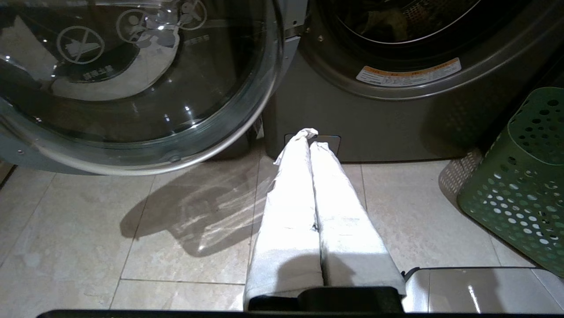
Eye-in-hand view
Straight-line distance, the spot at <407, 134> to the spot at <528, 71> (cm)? 29.2
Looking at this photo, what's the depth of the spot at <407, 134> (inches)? 31.8
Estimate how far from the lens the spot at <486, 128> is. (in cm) 80.8
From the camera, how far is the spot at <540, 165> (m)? 0.565
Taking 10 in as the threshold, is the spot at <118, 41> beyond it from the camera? Yes
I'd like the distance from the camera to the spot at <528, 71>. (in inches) 25.8
